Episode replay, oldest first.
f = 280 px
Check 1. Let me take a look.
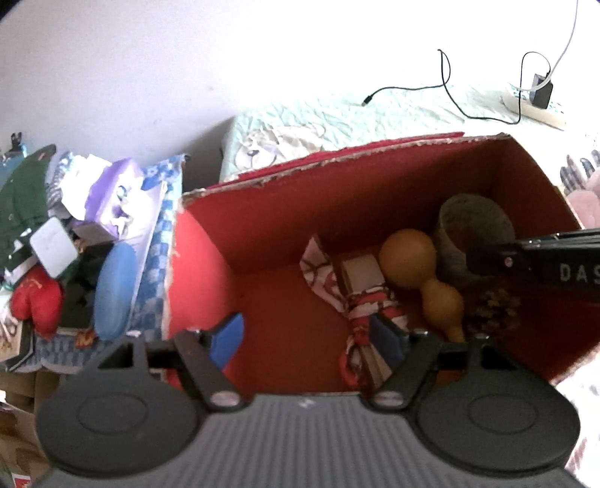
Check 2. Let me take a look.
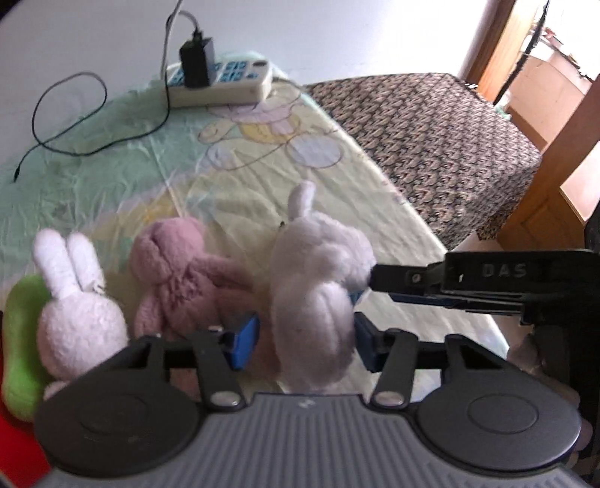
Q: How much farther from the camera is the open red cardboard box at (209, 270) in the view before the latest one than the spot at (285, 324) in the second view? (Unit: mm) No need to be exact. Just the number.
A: 102
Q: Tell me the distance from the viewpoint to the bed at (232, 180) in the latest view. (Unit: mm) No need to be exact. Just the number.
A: 286
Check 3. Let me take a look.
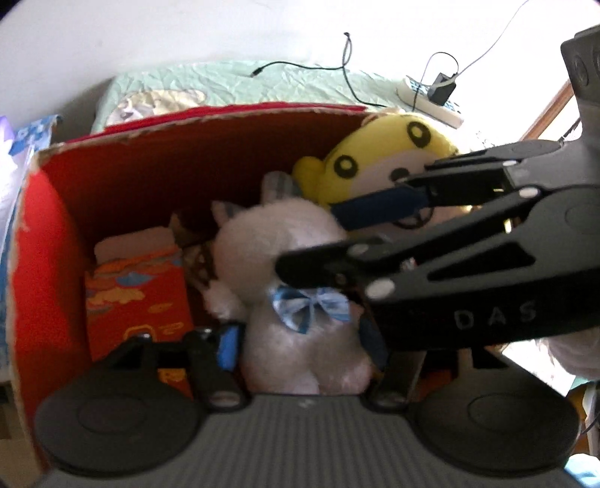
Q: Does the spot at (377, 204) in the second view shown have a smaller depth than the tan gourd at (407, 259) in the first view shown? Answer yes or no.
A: No.
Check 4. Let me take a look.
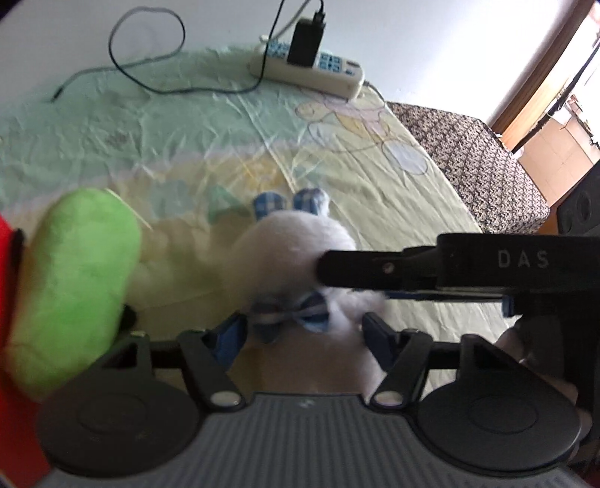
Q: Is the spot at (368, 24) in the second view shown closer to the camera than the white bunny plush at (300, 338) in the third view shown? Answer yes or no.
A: No.
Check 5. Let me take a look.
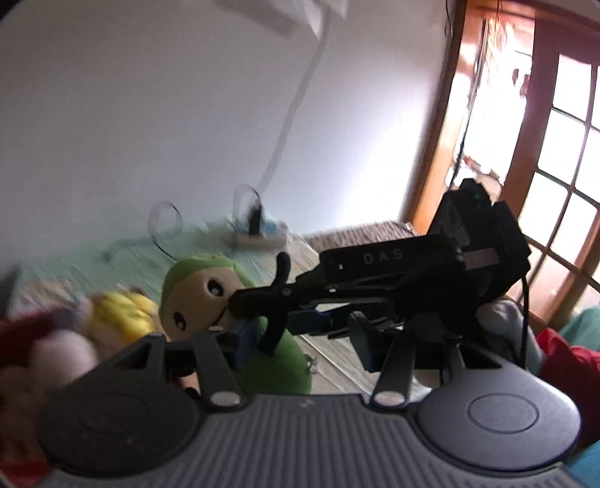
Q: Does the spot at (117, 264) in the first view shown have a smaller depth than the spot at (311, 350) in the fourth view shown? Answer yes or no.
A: No.
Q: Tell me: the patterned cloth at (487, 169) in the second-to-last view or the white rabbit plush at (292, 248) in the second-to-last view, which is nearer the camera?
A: white rabbit plush
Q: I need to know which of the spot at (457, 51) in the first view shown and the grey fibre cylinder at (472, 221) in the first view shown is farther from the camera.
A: spot at (457, 51) in the first view shown
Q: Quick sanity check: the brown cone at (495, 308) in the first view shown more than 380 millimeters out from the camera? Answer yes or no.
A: No.
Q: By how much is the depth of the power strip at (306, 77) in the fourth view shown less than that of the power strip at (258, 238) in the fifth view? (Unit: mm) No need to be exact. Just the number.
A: 356
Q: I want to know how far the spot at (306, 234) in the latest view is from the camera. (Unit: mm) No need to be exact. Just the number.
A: 1084
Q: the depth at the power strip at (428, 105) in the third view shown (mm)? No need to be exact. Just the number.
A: 504
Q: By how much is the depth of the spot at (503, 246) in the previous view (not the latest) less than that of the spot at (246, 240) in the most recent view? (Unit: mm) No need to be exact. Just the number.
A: 611
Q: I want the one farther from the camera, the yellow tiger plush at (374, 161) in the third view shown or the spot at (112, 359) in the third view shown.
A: yellow tiger plush at (374, 161) in the third view shown
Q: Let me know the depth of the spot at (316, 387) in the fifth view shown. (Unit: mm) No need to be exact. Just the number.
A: 384
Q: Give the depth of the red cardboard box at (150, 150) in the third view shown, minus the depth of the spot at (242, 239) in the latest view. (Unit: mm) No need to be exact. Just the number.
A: -543
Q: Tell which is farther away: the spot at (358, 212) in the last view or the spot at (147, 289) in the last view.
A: spot at (358, 212) in the last view
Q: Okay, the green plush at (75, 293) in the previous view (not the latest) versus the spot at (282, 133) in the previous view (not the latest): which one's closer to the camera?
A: green plush at (75, 293) in the previous view (not the latest)
